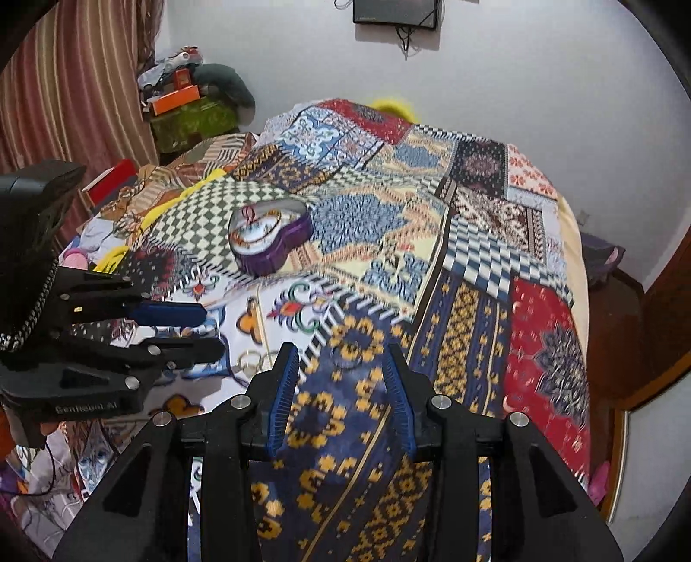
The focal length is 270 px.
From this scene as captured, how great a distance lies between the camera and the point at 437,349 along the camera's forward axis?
201mm

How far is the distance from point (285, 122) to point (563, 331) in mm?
675

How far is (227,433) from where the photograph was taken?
0.203 feet

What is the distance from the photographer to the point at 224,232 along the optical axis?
34.0 cm

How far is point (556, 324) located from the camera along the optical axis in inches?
8.30

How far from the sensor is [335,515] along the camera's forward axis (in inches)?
3.99

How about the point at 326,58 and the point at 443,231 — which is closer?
the point at 443,231

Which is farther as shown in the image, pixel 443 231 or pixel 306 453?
pixel 443 231

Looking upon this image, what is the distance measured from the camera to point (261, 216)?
1.016 feet

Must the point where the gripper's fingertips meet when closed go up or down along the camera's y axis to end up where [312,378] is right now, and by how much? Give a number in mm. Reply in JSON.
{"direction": "down", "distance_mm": 26}

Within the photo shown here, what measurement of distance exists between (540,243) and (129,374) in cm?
57.2

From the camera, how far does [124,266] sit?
316 mm

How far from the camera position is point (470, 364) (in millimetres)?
192

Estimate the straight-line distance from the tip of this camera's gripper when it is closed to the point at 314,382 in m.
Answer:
0.051

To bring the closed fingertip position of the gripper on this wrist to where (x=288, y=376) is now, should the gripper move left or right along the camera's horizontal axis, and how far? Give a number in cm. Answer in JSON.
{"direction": "left", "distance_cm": 1.9}

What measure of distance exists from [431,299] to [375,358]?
86mm

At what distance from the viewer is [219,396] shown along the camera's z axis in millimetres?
155

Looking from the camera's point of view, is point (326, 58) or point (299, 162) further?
point (326, 58)

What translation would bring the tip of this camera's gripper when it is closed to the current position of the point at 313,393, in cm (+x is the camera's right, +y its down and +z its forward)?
(-1.6, 3.3, 3.4)

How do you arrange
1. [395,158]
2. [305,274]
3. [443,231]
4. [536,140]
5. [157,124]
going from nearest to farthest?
[305,274] → [443,231] → [395,158] → [536,140] → [157,124]

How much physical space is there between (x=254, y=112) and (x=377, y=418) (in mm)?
1872

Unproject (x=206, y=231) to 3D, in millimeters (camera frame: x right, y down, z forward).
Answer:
(-182, -76, 340)

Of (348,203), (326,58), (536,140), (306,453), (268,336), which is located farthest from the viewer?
(326,58)

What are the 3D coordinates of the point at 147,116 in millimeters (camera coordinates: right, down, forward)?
(-1218, -1084, 1130)

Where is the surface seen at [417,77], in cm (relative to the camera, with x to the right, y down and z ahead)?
(39.7, -101.3, 96.2)

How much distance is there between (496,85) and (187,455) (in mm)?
1470

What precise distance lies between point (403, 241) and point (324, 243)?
9.1 centimetres
